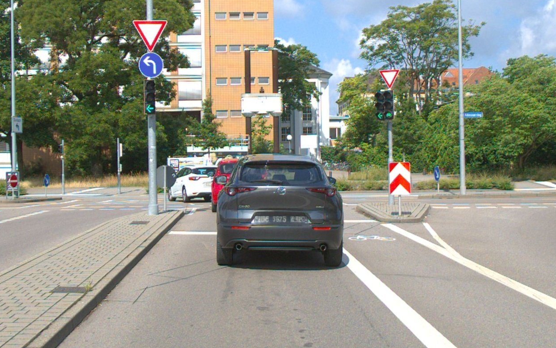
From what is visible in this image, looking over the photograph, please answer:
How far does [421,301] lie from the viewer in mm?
7874

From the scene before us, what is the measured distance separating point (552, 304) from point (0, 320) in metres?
5.49

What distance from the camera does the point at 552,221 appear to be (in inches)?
672

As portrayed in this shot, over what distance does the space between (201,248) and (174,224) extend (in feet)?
12.1

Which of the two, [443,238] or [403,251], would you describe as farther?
[443,238]

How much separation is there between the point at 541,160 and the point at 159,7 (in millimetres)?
33587

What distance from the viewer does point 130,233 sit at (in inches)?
516

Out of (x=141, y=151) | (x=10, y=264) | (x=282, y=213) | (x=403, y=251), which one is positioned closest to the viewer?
(x=282, y=213)

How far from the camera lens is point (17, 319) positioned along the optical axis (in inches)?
242

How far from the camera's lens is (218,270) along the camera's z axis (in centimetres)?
962

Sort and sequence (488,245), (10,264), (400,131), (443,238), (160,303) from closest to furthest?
(160,303), (10,264), (488,245), (443,238), (400,131)

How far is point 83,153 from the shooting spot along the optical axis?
54.7 metres

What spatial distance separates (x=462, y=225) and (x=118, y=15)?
43311mm

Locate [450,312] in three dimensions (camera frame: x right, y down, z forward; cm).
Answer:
(172, 131, 726)

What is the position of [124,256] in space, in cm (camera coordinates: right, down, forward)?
(-216, 110, 1006)

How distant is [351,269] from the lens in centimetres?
995

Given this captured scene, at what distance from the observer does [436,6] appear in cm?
6850

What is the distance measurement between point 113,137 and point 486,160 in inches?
1196

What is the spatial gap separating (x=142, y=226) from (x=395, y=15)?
60.5 meters

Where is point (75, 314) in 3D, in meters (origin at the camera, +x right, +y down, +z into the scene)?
(-1.82, 1.21, 6.44)

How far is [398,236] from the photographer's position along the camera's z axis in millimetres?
14006

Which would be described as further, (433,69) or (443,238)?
(433,69)
